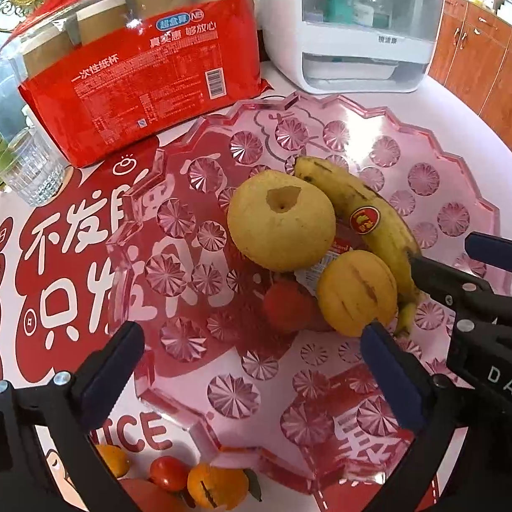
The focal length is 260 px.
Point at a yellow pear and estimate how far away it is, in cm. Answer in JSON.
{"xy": [280, 218], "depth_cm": 14.5}
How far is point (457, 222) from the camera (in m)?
0.151
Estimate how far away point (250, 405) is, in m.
0.115
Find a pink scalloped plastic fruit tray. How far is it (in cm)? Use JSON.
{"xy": [455, 168], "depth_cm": 15.2}
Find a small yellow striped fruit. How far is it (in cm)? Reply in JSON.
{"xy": [356, 298], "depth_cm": 12.8}
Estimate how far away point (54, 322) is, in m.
0.189
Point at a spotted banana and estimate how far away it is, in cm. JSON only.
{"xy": [372, 218], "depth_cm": 16.3}
